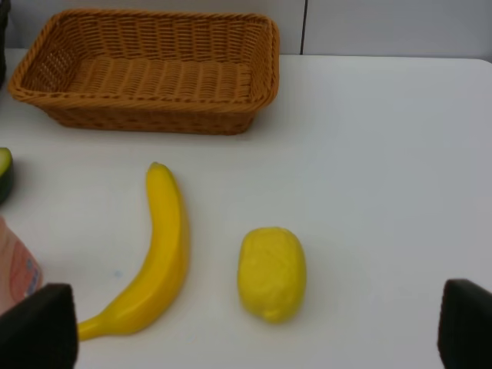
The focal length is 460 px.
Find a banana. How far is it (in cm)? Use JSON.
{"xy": [154, 288], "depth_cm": 38.6}
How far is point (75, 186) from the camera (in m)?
0.510
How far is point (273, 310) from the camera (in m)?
0.364
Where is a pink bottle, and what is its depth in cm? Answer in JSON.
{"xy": [21, 277], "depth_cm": 39.0}
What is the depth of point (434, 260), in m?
0.435
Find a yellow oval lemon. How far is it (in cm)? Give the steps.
Location: (272, 263)
Edge pixels: (271, 227), (271, 322)
Apparent size = 322 − 227 = 95 px
Actual size ≈ 7.8 cm
Depth = focal length × actual size ÷ apparent size = 460 × 7.8 ÷ 95 = 37.8 cm
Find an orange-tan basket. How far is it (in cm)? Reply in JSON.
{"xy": [101, 69], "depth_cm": 63.1}
